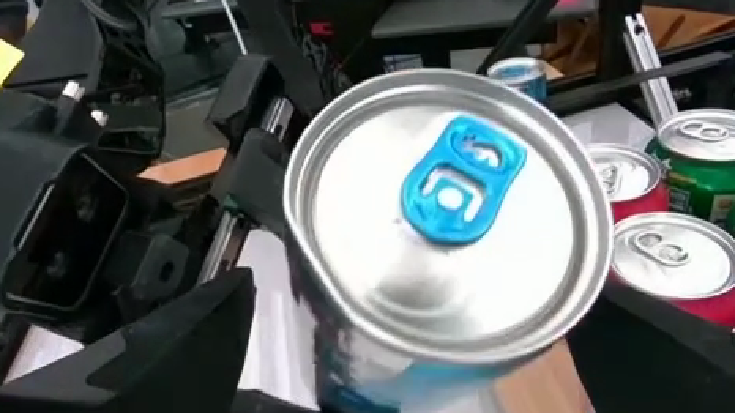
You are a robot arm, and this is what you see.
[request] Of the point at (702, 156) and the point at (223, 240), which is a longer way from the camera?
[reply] the point at (702, 156)
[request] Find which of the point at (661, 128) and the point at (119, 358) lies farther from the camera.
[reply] the point at (661, 128)
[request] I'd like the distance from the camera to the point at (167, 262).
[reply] about 17.1 cm
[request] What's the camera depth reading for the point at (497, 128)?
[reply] about 9.1 cm
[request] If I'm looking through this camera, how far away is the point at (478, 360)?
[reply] about 7.3 cm
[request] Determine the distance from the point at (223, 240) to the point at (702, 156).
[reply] about 25.1 cm
